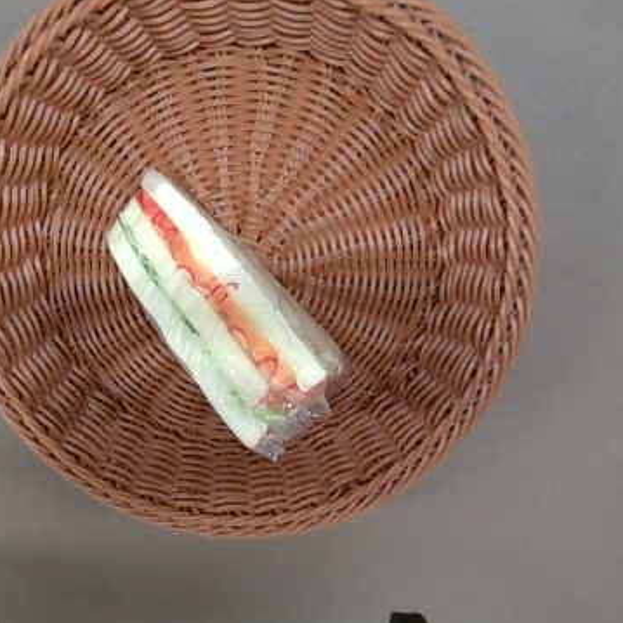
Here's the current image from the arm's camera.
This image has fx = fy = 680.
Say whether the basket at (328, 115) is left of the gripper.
nope

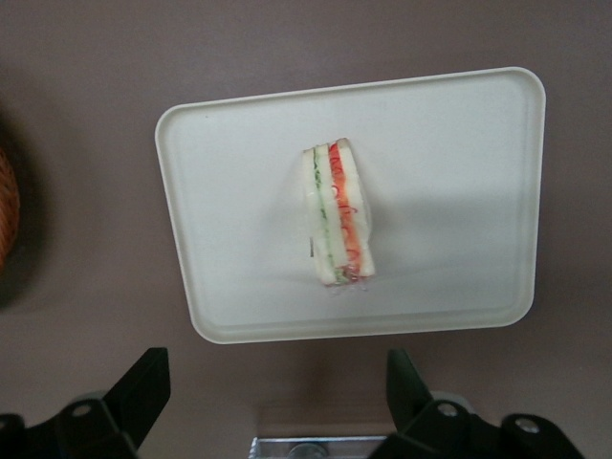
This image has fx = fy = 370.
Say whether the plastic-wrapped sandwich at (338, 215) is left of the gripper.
nope

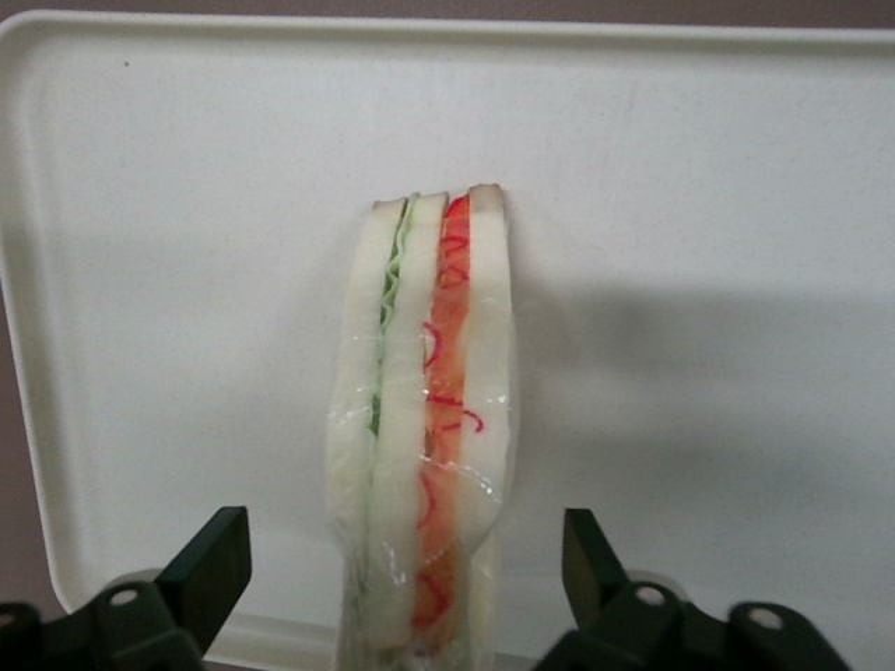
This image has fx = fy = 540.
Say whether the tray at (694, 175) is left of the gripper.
nope

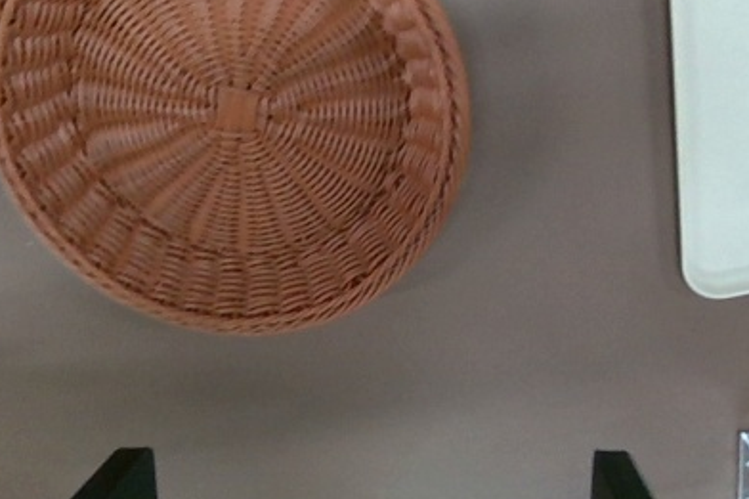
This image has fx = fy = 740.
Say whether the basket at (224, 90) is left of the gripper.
yep

